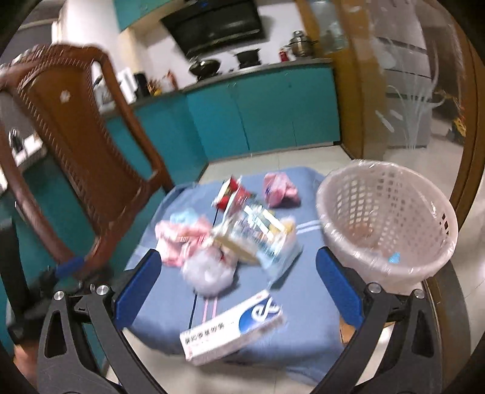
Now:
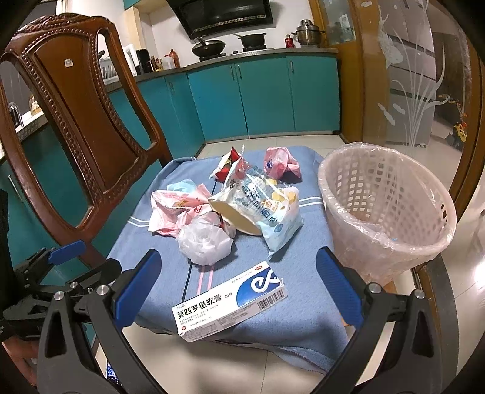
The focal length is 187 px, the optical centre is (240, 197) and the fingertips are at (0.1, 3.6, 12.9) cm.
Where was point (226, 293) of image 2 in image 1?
[229, 322]
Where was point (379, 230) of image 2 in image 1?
[376, 255]
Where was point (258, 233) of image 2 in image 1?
[258, 264]
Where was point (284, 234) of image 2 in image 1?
[283, 263]
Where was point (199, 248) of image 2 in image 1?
[202, 280]
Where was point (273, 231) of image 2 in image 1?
[272, 262]
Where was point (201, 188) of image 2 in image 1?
[202, 219]
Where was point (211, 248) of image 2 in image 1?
[213, 279]
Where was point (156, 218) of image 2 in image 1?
[161, 249]
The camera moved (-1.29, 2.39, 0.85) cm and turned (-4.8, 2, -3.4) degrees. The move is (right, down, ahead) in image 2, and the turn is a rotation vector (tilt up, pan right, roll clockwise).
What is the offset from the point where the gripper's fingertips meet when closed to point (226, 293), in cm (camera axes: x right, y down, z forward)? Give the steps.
Same point in image 1: (229, 322)
Lens distortion: too large to triangulate
Depth ≈ 19.4 cm
Right of the camera ≈ -1.6 cm
Down from the camera ≈ 11.1 cm
From the fingertips = (right, down, depth) - fingertips = (-1.6, 11.1, 19.4) - (0.1, 3.6, 12.9) = (-1.7, 7.5, 6.5) cm
If I closed now, would that point be between the fingertips? no
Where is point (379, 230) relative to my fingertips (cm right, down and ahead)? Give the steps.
Same point in image 1: (376, 255)
Lens distortion: noticeable, but triangulation still works here
Without the rotation = (376, 255) rotated by (4.8, -2, 3.4) degrees = (360, 244)
Disparity in x = 360 - 379 = -19 px
Pixels from centre = 360 - 240 = 120 px
Depth = (focal length × move right - pixels from centre × move ahead) / disparity = (187 × (-1.29) - 120 × 0.85) / (-19) = (-241.23 - 102) / (-19) = -343.23 / (-19) = 18.1 cm
Right of the camera ≈ 17.1 cm
Down from the camera ≈ 4.2 cm
From the fingertips = (right, down, depth) - fingertips = (17.1, 4.2, 18.1) - (0.1, 3.6, 12.9) = (17.0, 0.6, 5.2) cm
If I closed now, would that point be between the fingertips? no
